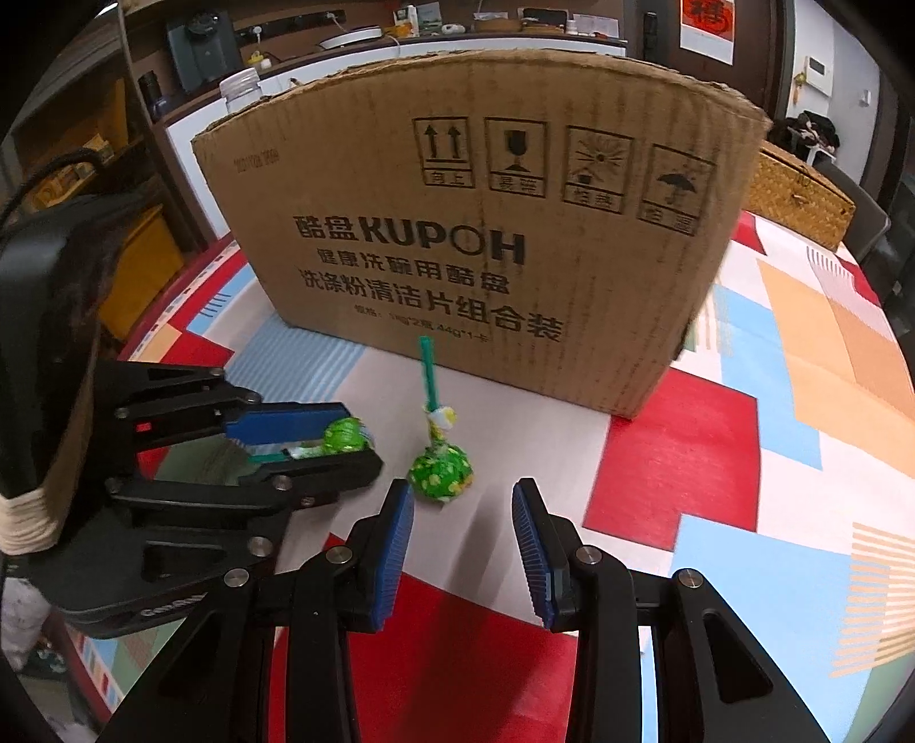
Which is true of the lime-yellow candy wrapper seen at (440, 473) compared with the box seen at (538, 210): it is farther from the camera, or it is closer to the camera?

farther

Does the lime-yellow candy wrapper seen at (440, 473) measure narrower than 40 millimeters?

yes

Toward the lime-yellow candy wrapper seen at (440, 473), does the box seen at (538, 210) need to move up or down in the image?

down

